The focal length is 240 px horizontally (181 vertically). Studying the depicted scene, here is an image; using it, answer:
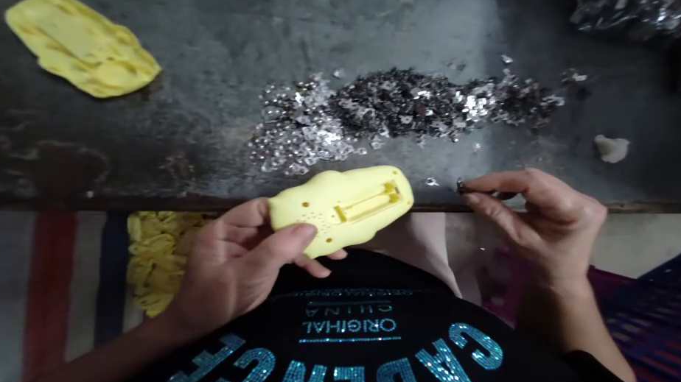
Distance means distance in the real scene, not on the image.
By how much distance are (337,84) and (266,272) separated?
24.3 cm

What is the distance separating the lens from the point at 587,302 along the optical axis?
156mm

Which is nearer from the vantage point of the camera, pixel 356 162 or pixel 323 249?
pixel 323 249

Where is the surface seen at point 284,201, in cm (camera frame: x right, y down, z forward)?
(-3.5, 0.9, 15.9)

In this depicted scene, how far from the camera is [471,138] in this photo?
255mm

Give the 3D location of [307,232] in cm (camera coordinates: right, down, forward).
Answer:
(-2.0, 3.5, 14.8)

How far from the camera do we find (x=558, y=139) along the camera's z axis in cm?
25.7

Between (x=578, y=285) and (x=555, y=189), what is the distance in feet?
0.369

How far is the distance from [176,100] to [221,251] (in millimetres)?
204

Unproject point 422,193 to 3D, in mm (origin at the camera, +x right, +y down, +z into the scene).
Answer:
(86, 3, 242)

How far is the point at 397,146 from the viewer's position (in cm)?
25.2

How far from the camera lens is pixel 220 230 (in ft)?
0.526

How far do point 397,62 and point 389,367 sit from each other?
0.350 metres

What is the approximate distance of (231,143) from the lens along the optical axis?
0.253 m

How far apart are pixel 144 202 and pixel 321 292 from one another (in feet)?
0.622

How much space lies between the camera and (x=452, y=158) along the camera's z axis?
25.1cm

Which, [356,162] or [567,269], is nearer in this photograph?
[567,269]

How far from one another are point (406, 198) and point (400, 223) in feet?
0.451

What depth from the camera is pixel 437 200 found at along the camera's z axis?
241 millimetres

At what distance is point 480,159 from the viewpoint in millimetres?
250
